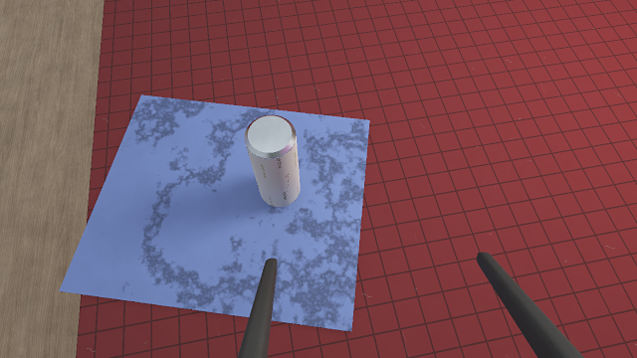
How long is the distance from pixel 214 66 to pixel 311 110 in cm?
17.5

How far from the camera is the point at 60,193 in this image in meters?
1.18

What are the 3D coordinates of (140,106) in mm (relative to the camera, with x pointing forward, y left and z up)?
(575, 262, 106)

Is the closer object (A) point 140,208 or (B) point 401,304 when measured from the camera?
(B) point 401,304

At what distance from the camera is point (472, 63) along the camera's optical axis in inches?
24.49

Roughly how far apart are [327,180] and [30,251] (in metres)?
1.03

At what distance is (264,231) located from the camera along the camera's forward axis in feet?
1.61

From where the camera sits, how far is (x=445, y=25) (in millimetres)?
660

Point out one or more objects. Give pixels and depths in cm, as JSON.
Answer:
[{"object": "can", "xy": [274, 159], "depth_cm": 39.1}]

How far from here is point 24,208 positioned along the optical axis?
1159 millimetres

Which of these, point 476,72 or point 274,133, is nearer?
point 274,133

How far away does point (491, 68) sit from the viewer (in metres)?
0.62

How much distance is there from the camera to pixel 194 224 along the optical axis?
0.49m

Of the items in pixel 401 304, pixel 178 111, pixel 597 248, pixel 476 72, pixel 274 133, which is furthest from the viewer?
pixel 476 72

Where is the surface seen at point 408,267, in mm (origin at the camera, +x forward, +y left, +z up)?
(474, -109, -107)

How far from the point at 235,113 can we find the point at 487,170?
1.195ft

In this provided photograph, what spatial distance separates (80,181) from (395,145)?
3.492 feet

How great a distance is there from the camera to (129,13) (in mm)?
666
